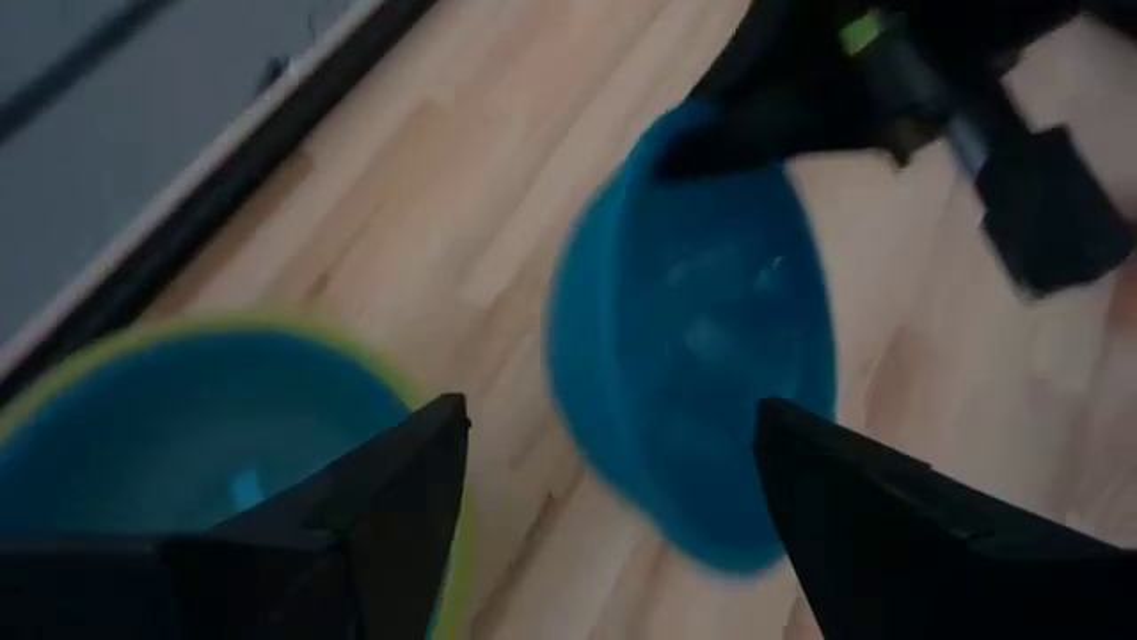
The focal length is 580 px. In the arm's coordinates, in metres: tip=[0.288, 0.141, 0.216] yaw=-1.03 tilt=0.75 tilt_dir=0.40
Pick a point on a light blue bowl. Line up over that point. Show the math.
Light blue bowl: at (169, 452)
Going straight down, the gripper lands at: (542, 517)
Gap right in the image ≈ -0.176 m
Gap up in the image ≈ 0.023 m
Image right, in the arm's axes = (cos(yaw), sin(yaw)) = (cos(-1.03), sin(-1.03)) = (0.515, -0.857)
Image up, in the arm's axes = (-sin(yaw), cos(yaw)) = (0.857, 0.515)
Move = gap right * image right + gap up * image up = -0.176 * (0.515, -0.857) + 0.023 * (0.857, 0.515) = (-0.071, 0.163) m
New position = tip + move = (0.288, 0.141) + (-0.071, 0.163) = (0.217, 0.304) m
Length of the move = sqrt((-0.071)^2 + 0.163^2) = 0.178 m
Already lined up (within 0.02 m)? 0.178 >= 0.02, so no
